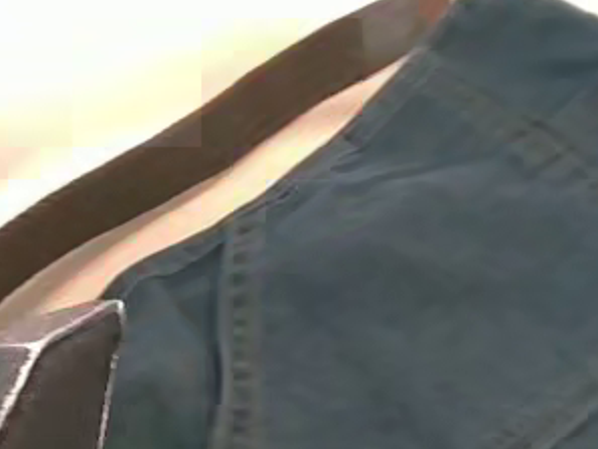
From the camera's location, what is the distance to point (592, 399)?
23.4 centimetres

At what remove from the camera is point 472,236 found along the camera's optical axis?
28.5 cm

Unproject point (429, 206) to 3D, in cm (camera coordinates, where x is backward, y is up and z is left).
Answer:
(-29.8, 0.6, -4.9)

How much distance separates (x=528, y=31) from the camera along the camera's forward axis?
0.329m

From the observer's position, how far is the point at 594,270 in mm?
271

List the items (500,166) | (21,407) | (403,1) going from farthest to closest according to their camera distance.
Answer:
(403,1)
(500,166)
(21,407)

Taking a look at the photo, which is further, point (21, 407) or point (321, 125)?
point (321, 125)

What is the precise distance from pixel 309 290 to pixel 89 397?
185 mm

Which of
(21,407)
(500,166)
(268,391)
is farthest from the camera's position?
(500,166)

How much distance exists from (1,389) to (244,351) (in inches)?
7.18

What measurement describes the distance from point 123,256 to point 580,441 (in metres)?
0.168

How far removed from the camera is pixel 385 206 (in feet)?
0.985

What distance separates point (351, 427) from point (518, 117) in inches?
6.36

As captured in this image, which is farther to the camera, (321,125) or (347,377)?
(321,125)

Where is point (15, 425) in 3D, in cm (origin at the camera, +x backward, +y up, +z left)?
(-6.9, -1.7, 2.4)

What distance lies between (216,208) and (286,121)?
0.208ft

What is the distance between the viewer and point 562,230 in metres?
0.285

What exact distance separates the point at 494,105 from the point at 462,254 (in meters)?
0.084

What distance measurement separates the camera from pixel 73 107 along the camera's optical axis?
1.188 feet

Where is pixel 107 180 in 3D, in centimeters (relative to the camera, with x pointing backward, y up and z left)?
(-29.7, 1.6, 7.1)

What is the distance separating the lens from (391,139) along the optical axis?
0.332 metres

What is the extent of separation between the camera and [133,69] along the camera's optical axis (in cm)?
38.8
